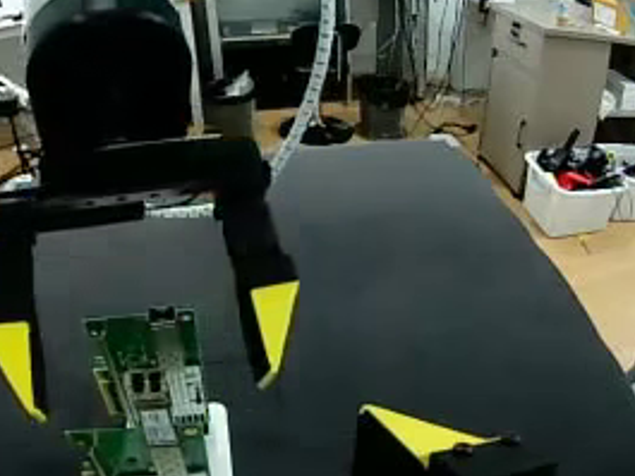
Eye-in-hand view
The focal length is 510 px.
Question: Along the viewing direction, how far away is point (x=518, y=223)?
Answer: Roughly 0.61 m

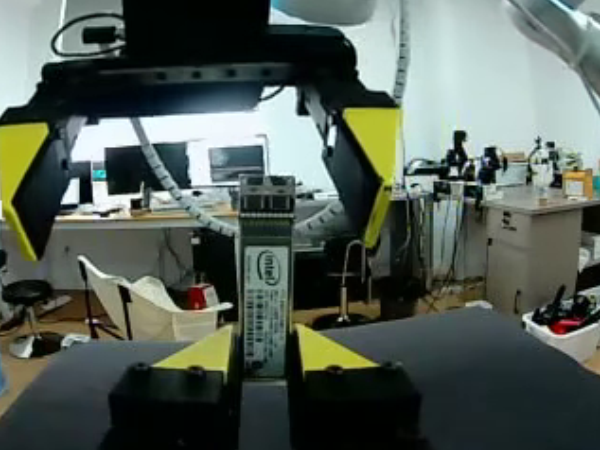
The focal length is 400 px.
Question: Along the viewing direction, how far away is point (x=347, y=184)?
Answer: Roughly 0.12 m

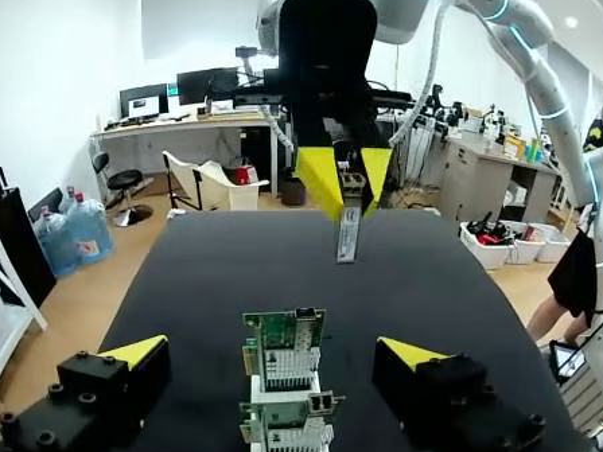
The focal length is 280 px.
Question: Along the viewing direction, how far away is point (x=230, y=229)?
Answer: Roughly 0.60 m

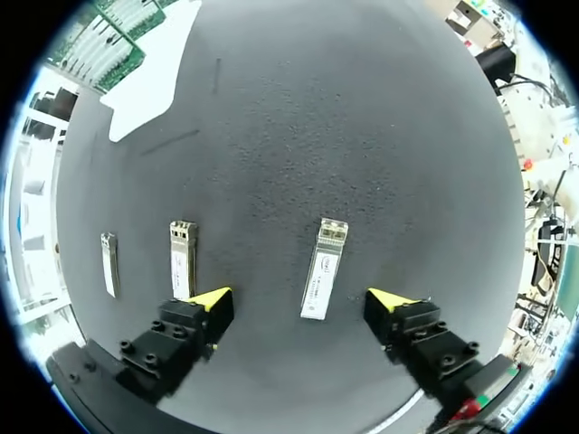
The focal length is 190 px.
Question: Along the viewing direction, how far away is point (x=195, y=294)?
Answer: Roughly 0.11 m

